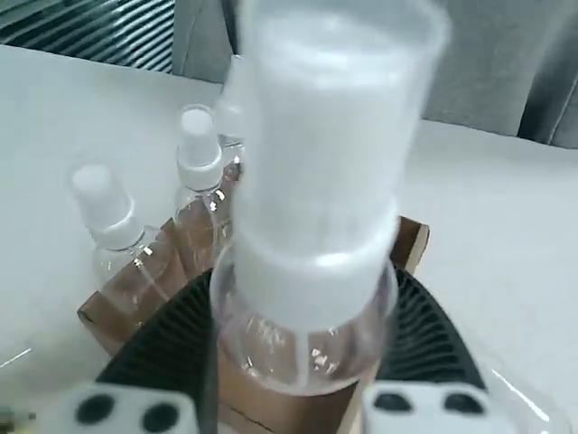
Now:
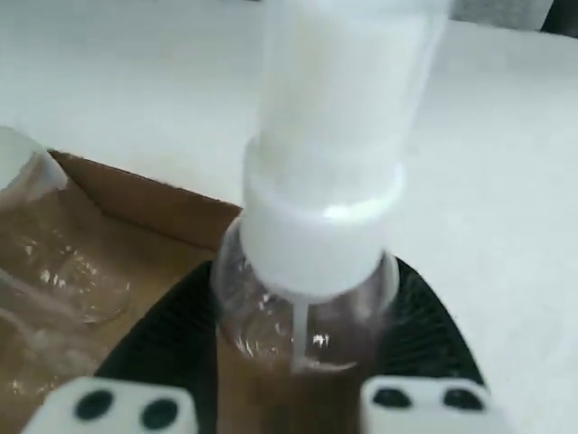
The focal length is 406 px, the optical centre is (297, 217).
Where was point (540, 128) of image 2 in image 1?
[522, 198]
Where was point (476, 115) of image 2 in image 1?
[479, 186]
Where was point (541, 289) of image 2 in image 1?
[514, 284]
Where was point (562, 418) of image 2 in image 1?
[522, 351]
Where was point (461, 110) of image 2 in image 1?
[469, 183]
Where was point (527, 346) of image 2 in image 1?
[502, 312]
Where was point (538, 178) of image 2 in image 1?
[518, 225]
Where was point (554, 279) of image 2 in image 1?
[523, 280]
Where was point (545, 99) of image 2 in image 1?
[527, 182]
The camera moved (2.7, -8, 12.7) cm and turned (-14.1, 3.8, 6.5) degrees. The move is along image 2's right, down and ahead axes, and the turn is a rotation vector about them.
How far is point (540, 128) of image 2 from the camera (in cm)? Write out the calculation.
Same point in image 1: (522, 198)
Lens distortion: small
Corrected for the turn = (522, 198) rotated by (14.1, -3.8, -6.5) degrees = (489, 72)
Disparity in y = 72 − 128 = -56 px
Pixels from centre = 72 − 217 = -145 px
Depth = (focal length × move down − pixels from centre × move ahead) ÷ disparity = (406 × (-8) − (-145) × 12.7) ÷ (-56) = (-3248 − (-1841.5)) ÷ (-56) = -1406.5 ÷ (-56) = 25.1 cm
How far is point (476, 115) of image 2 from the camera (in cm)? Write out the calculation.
Same point in image 1: (479, 186)
Lens distortion: small
Corrected for the turn = (479, 186) rotated by (14.1, -3.8, -6.5) degrees = (446, 64)
Disparity in y = 64 − 115 = -51 px
Pixels from centre = 64 − 217 = -153 px
Depth = (focal length × move down − pixels from centre × move ahead) ÷ disparity = (406 × (-8) − (-153) × 12.7) ÷ (-51) = (-3248 − (-1943.1)) ÷ (-51) = -1304.9 ÷ (-51) = 25.6 cm
